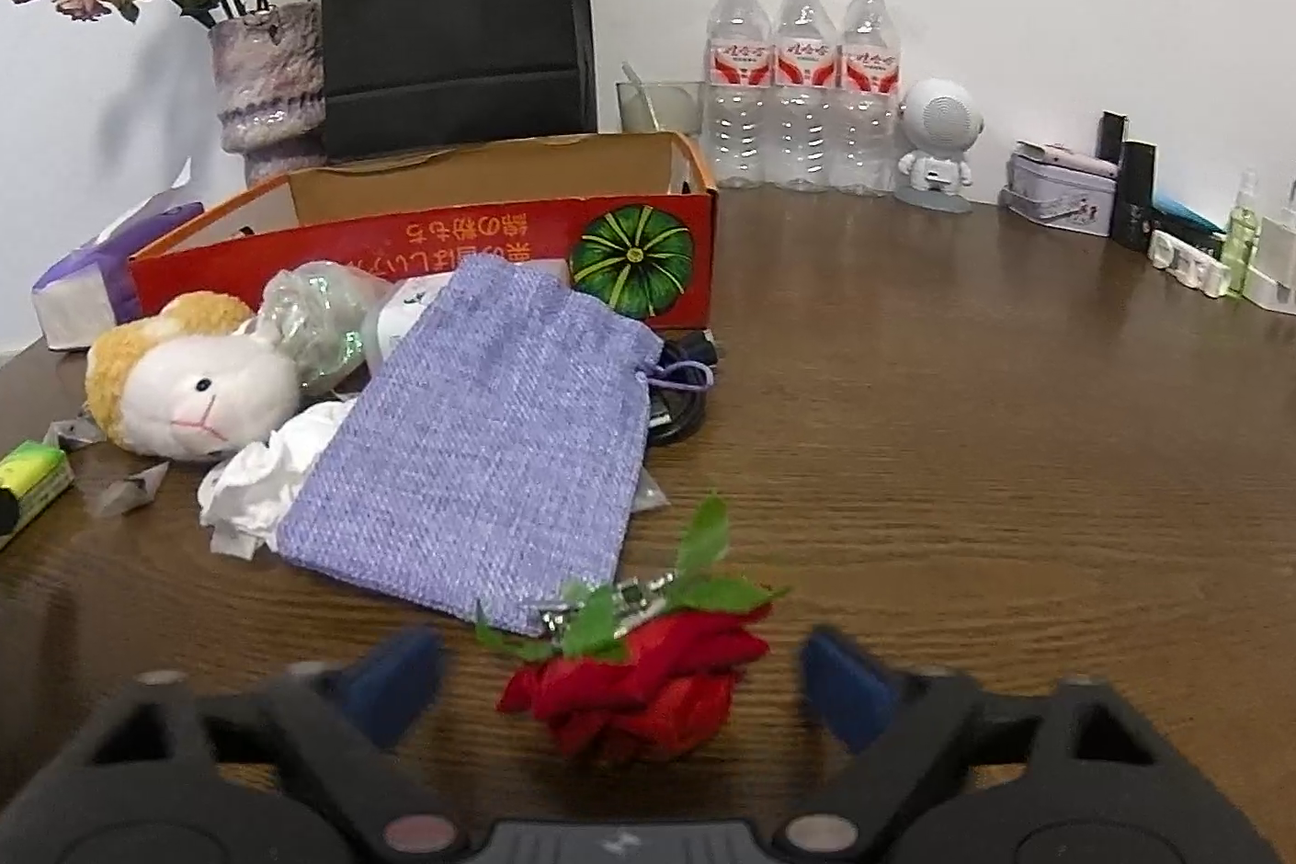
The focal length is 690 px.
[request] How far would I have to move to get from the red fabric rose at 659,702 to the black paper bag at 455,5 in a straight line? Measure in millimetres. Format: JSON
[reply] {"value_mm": 609}
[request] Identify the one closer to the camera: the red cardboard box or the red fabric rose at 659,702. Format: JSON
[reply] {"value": "red fabric rose"}
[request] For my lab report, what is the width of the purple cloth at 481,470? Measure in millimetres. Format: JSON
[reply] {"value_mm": 96}
